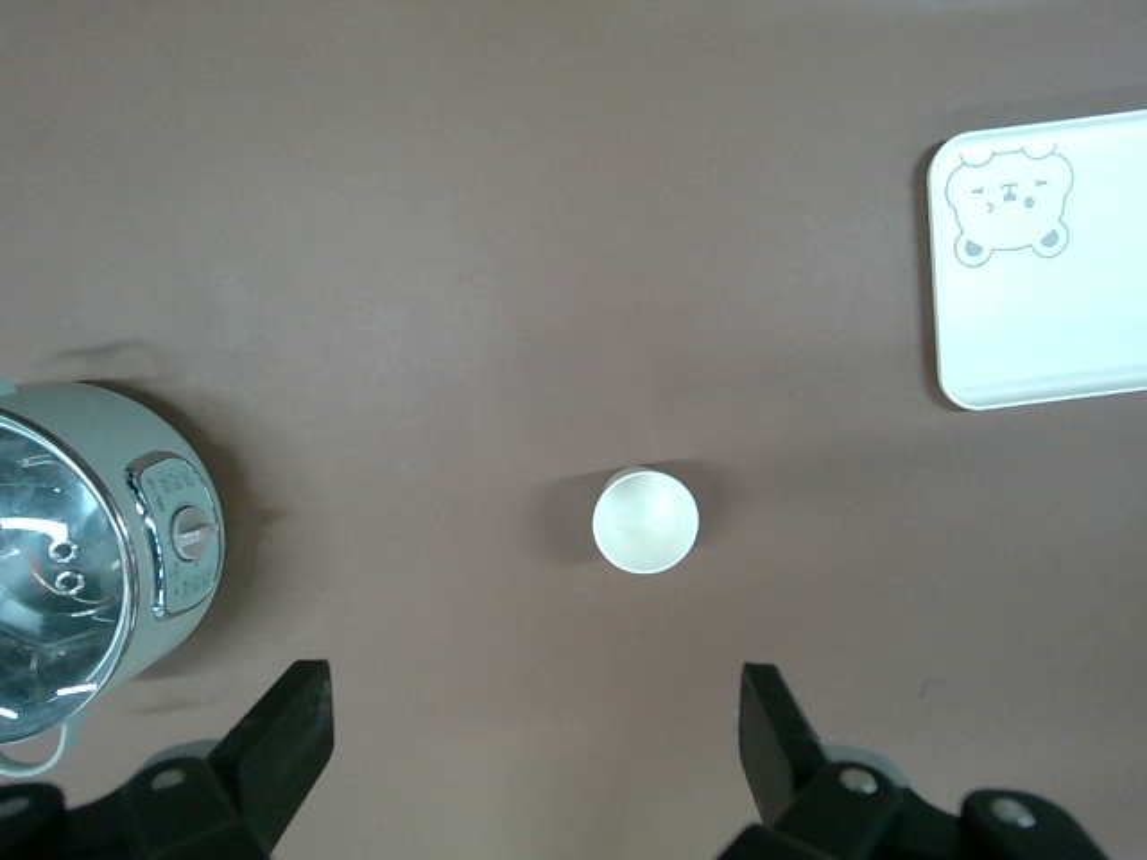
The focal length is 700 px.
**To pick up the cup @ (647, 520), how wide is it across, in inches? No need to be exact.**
3 inches, roughly.

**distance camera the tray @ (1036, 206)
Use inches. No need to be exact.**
22 inches or so.

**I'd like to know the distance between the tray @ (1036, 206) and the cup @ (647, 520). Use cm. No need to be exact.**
That's roughly 41 centimeters.

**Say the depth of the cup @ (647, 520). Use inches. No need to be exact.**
The cup @ (647, 520) sits about 21 inches away.

